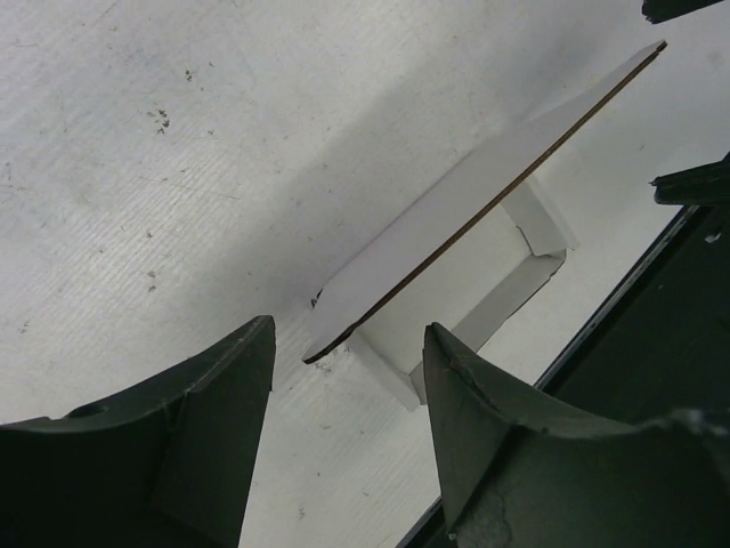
In the real scene, the spot at column 341, row 446 and the spot at column 290, row 529 are separated by 5.5 cm, point to point.
As far as I can tell, the spot at column 557, row 35 is 27.1 cm from the camera.
Looking through the camera, the spot at column 290, row 529 is about 25.7 cm away.
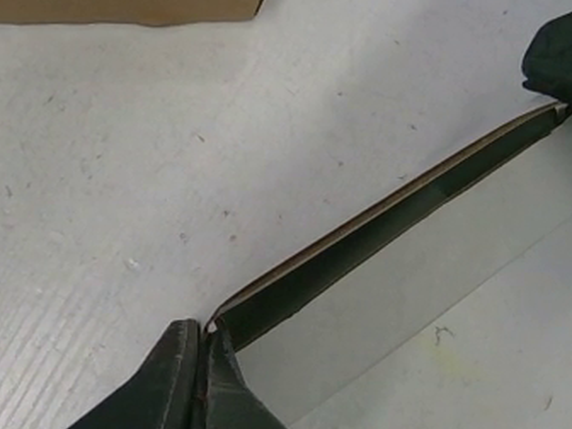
In the real scene, the spot at column 167, row 314 and the spot at column 307, row 366 are separated by 9.6 cm, point to point.
As far as I can tell, the spot at column 307, row 366 is 14.9 cm from the camera.
Looking through the camera, the spot at column 423, row 332 is about 25.3 cm away.
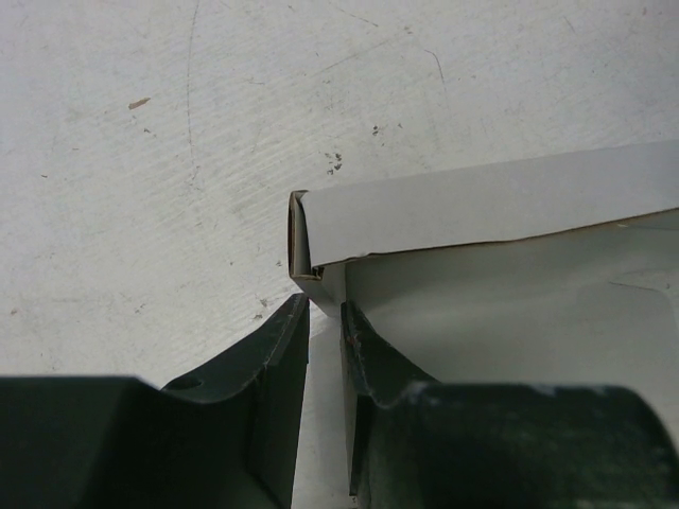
In the real scene, the spot at column 316, row 438 and the spot at column 39, row 250 are separated by 16.7 cm, point to point.
As far as I can tell, the spot at column 382, row 19 is 21.6 cm from the camera.
Looking through the camera, the spot at column 316, row 438 is about 18.2 cm away.
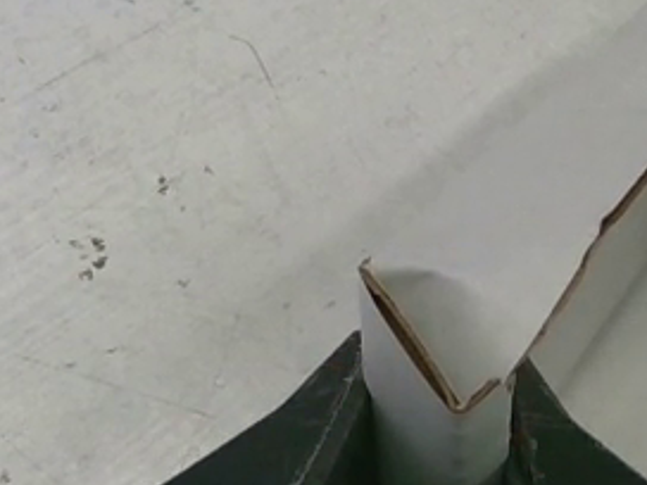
In the real scene, the spot at column 317, row 34 and the spot at column 224, row 74 are separated by 3.0 cm, point to point.
As far as I can tell, the spot at column 243, row 193 is 25.5 cm from the camera.
Looking through the camera, the spot at column 172, row 307 is about 24.1 cm away.
